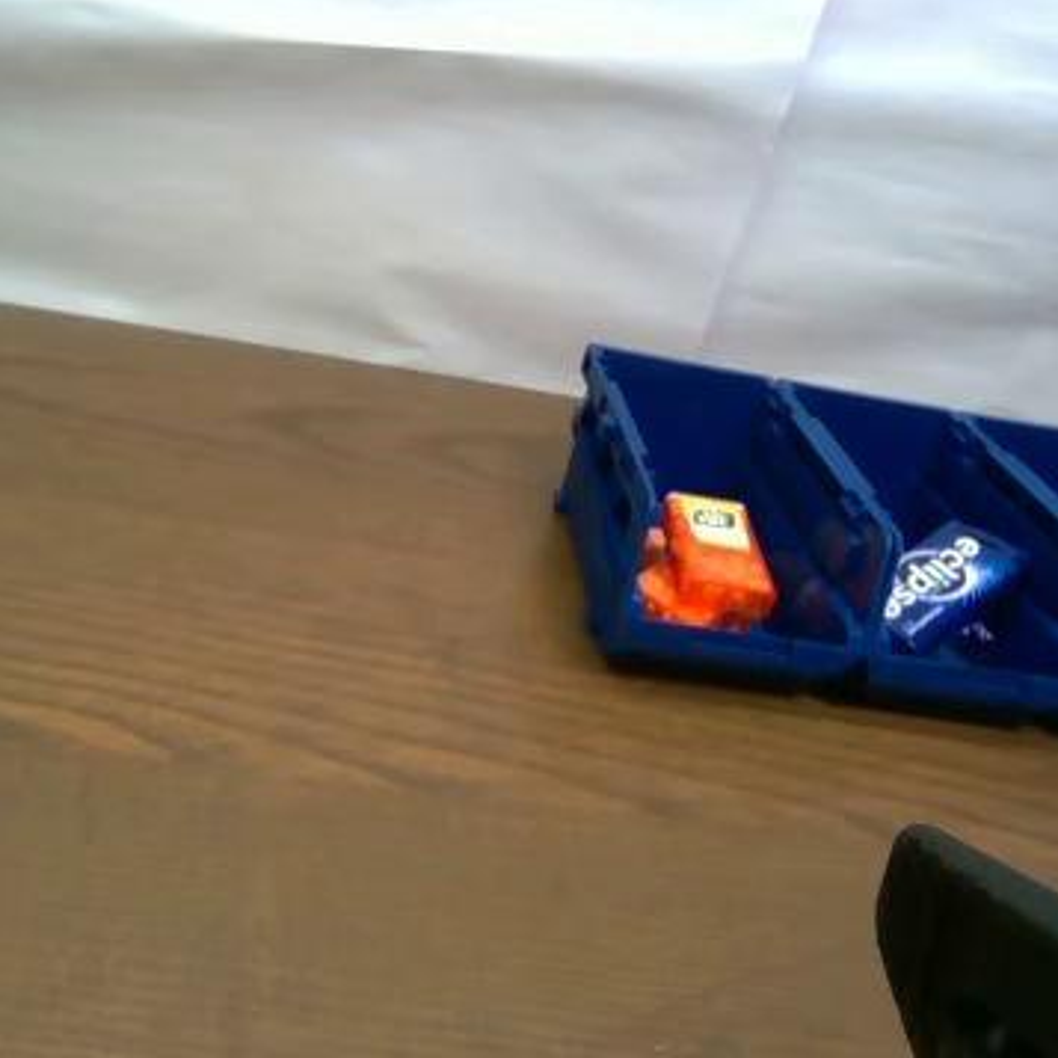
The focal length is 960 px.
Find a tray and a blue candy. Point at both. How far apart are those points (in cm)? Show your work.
Tray: at (609, 526), depth ≈ 41.2 cm
Blue candy: at (943, 579), depth ≈ 40.3 cm
Offset across the image ≈ 14.2 cm
Depth offset = 41.2 - 40.3 = 0.9 cm
Straight-line distance = √(offset across the image² + depth offset²) = √(14.2² + 0.9²) = 14.2 cm
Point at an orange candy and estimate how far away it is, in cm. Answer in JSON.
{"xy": [715, 555], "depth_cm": 39.5}
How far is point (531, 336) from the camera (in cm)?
60.6
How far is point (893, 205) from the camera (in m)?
0.558
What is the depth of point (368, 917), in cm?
28.0
